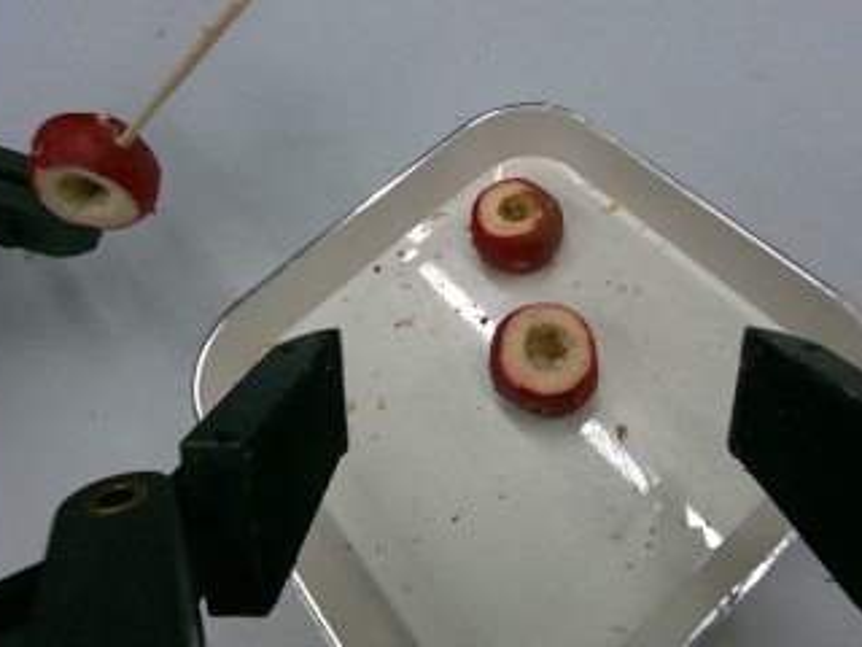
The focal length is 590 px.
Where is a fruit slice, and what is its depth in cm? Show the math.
Location: (545, 354)
Endpoints: (544, 303), (544, 413)
Span in the image = 413 - 303 = 110 px
Physical span ≈ 2.9 cm
Depth = focal length × physical span / span in the image = 590 × 2.9 / 110 = 15.6 cm
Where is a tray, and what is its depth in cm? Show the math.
Location: (518, 529)
Endpoints: (307, 596), (753, 239)
Span in the image = √((753 - 307)² + (596 - 239)²) = 571 px
Physical span ≈ 15.0 cm
Depth = focal length × physical span / span in the image = 590 × 15.0 / 571 = 15.5 cm
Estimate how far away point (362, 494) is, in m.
0.166
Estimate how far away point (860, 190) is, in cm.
18.2
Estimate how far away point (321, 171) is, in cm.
22.6
